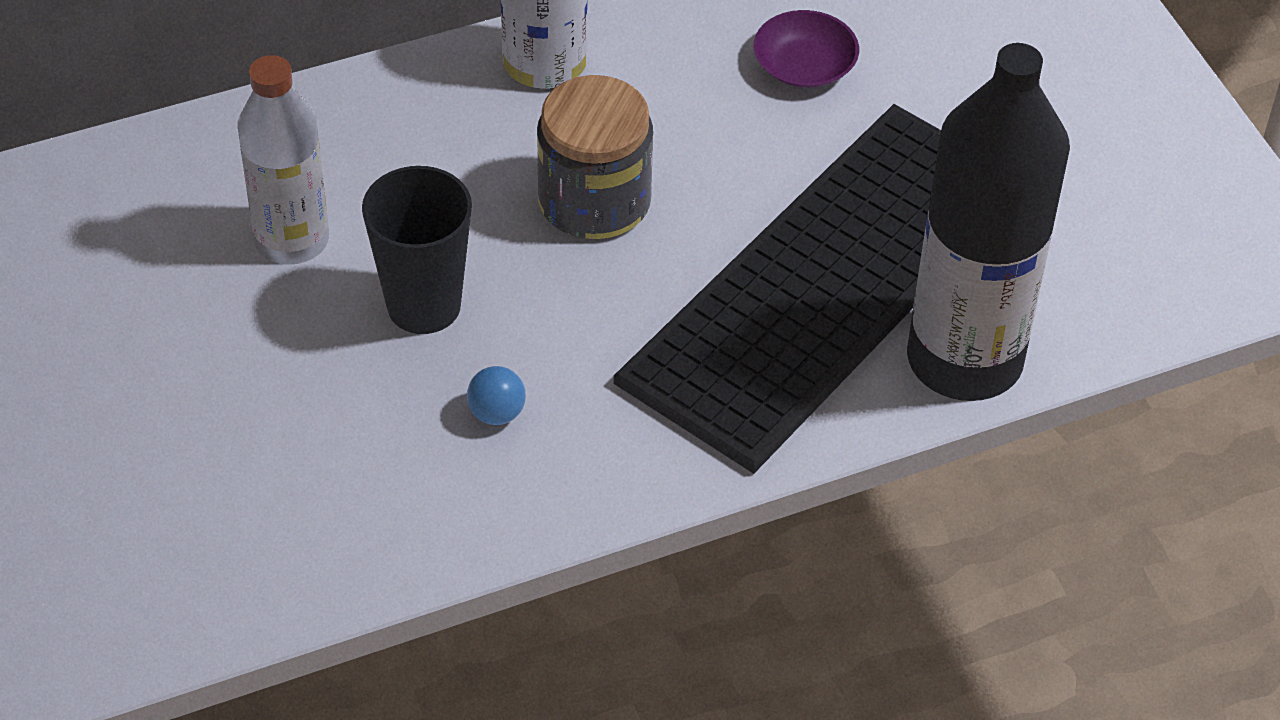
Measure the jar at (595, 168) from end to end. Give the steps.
Actual span ≈ 12.4 cm
Edge pixels: (595, 75), (595, 238)
Apparent span = 238 - 75 = 163 px
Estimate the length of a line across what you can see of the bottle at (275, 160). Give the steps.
Actual span ≈ 5.6 cm
Edge pixels: (243, 165), (320, 154)
Apparent span = √((320 - 243)² + (165 - 154)²) = 78 px
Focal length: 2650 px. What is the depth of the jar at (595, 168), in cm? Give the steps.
Depth = focal length × actual span / apparent span = 2650 × 12.4 / 163 = 201.6 cm
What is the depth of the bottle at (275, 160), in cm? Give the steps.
Depth = focal length × actual span / apparent span = 2650 × 5.6 / 78 = 190.3 cm
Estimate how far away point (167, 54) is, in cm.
230.2
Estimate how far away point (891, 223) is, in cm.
203.8
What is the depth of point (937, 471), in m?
2.679
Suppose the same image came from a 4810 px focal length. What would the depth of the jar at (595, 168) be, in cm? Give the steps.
Depth = focal length × actual span / apparent span = 4810 × 12.4 / 163 = 365.9 cm
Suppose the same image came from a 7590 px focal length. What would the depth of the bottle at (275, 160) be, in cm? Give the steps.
Depth = focal length × actual span / apparent span = 7590 × 5.6 / 78 = 544.9 cm
